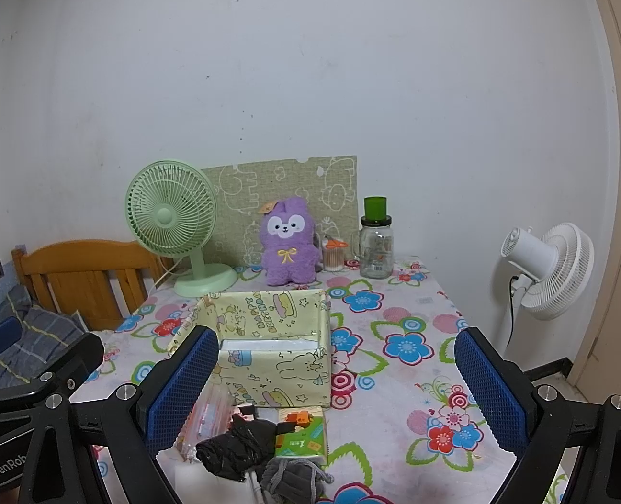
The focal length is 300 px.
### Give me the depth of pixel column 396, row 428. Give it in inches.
Around 11 in.

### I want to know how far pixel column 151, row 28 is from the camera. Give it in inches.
Around 23 in.

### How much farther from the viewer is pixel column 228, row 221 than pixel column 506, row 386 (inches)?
Around 29 in.

